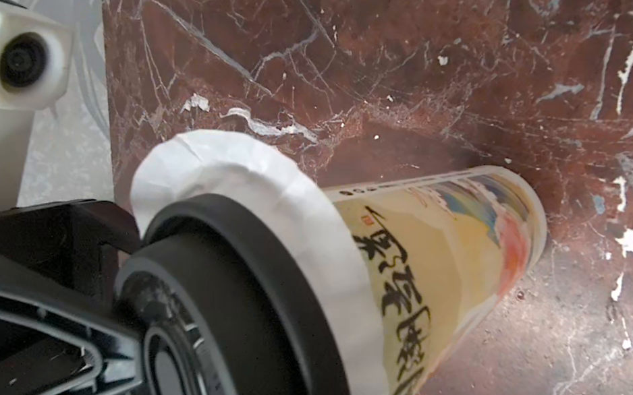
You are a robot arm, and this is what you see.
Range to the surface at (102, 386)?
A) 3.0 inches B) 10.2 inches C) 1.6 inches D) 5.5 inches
D
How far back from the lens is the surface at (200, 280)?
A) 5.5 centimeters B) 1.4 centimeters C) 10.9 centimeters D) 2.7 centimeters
C
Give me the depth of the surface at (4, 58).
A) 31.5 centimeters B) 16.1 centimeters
B
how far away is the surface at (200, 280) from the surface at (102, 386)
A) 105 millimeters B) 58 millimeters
B
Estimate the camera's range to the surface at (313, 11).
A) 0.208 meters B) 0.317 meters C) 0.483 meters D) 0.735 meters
B
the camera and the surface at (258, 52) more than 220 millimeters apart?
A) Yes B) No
A
